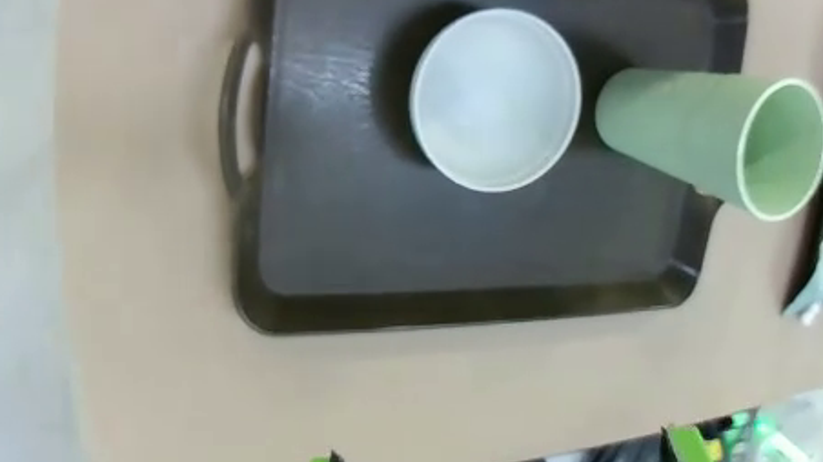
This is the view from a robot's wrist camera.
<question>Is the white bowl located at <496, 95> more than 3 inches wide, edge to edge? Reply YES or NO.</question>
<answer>YES.</answer>
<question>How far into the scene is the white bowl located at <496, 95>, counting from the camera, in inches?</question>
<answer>Maybe 18 inches.</answer>
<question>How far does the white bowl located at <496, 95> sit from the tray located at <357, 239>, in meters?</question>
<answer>It's about 0.14 meters.</answer>
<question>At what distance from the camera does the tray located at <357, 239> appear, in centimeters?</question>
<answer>I'd say 46 centimeters.</answer>
